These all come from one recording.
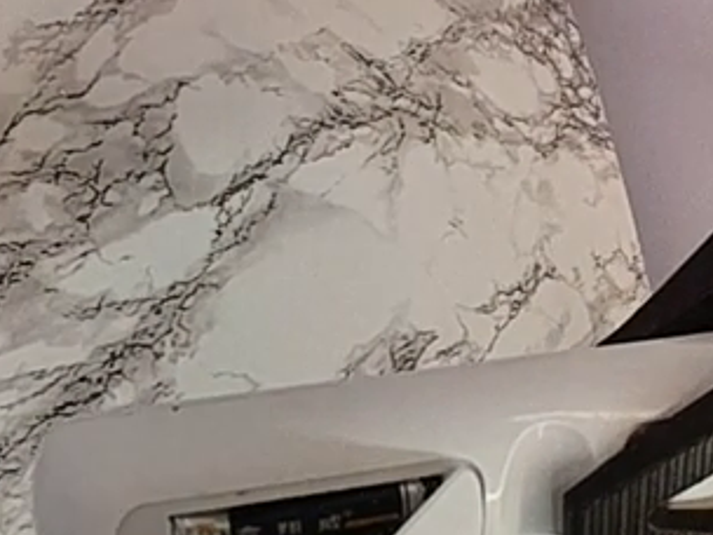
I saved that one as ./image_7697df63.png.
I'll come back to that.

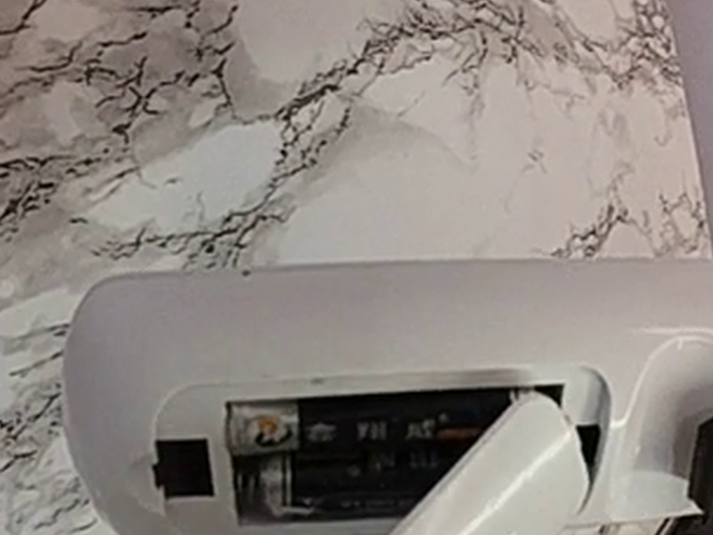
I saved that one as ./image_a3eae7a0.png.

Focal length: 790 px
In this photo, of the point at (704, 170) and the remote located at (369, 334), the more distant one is the point at (704, 170).
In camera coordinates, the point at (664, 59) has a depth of 53.3 cm.
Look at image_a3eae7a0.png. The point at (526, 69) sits 38.1 cm from the camera.
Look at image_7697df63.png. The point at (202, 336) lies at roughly 30.3 cm from the camera.
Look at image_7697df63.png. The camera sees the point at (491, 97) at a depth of 49.3 cm.
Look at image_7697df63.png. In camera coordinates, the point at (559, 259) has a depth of 52.3 cm.
